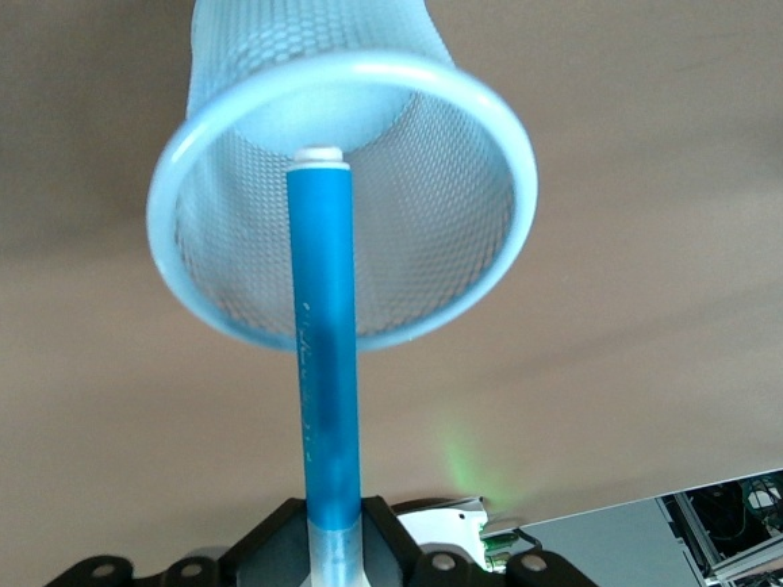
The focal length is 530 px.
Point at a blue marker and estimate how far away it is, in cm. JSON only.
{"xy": [319, 176], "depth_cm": 11.3}
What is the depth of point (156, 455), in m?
0.403
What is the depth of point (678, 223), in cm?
29.0
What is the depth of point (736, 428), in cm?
59.5
